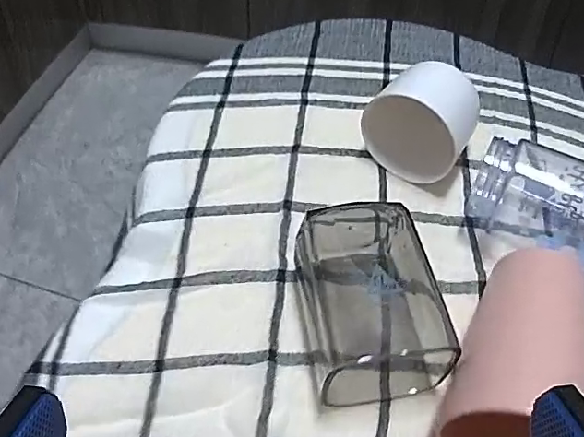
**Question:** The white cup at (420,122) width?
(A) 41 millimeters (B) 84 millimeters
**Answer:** B

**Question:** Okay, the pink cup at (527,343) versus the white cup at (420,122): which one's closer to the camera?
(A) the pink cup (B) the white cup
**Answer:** A

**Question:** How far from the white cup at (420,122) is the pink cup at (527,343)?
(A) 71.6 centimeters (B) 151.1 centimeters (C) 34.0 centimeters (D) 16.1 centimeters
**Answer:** D

